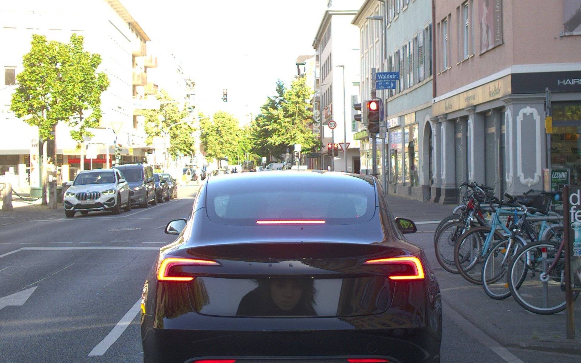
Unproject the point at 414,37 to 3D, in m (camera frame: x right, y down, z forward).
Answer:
(5.82, -6.46, 47.98)

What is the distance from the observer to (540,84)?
27.0 meters

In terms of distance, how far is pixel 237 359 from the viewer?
5661 millimetres

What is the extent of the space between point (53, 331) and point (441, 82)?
106 ft

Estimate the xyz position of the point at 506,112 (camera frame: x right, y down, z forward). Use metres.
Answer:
(6.33, -1.88, 30.10)

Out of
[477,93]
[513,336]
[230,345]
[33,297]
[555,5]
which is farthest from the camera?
[477,93]

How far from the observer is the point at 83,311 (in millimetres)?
10884

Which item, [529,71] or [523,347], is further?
[529,71]

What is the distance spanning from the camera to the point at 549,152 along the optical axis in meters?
27.0

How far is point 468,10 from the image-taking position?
35.0 metres

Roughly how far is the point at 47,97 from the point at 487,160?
2050 cm

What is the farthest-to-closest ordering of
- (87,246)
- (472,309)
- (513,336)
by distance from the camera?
(87,246), (472,309), (513,336)

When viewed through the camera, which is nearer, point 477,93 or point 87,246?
point 87,246

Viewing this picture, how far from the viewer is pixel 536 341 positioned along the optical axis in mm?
8753

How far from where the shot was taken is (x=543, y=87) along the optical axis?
2696 cm

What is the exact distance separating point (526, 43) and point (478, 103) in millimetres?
5573

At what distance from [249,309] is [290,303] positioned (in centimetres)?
25

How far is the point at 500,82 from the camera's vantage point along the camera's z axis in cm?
2977

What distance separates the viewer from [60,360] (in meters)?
8.09

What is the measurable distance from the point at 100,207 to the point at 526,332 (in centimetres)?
2655

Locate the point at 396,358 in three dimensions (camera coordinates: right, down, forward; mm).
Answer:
(595, 988, 5706)

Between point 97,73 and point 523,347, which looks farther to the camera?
point 97,73

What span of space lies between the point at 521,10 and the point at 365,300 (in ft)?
75.4
